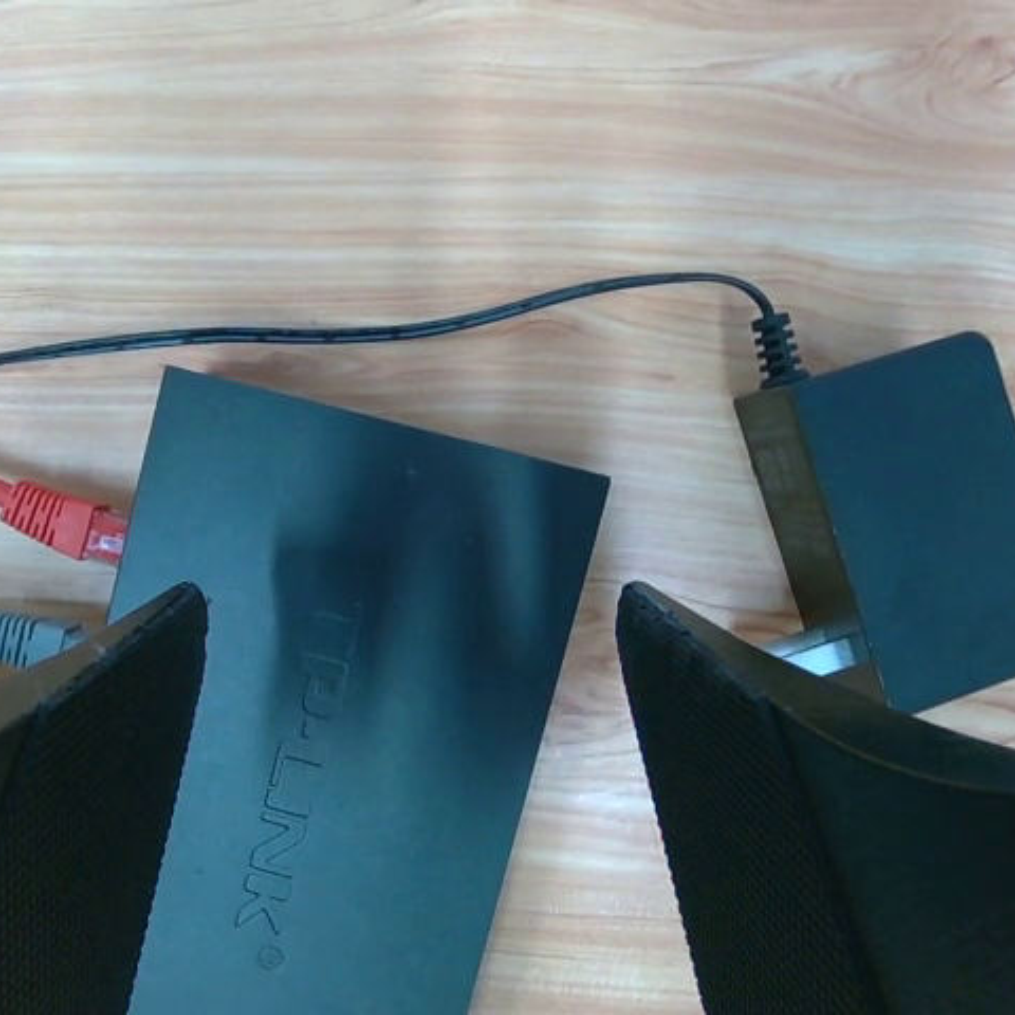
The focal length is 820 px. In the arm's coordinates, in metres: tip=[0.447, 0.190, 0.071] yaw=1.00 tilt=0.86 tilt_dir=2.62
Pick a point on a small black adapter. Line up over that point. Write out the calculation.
Small black adapter: at (889, 464)
Where the gripper would land: (420, 599)
Offset right in the image: about 0.094 m
Offset up in the image: about 0.028 m
Image right, in the arm's axes = (cos(yaw), sin(yaw)) = (cos(1.00), sin(1.00)) = (0.540, 0.841)
Image up, in the arm's axes = (-sin(yaw), cos(yaw)) = (-0.841, 0.540)
Move = offset right * image right + offset up * image up = 0.094 * (0.540, 0.841) + 0.028 * (-0.841, 0.540) = (0.027, 0.094) m
New position = tip + move = (0.447, 0.190) + (0.027, 0.094) = (0.474, 0.284) m
Distance to move = sqrt(0.027^2 + 0.094^2) = 0.098 m
Already lined up (within 0.02 m)? 0.098 >= 0.02, so no
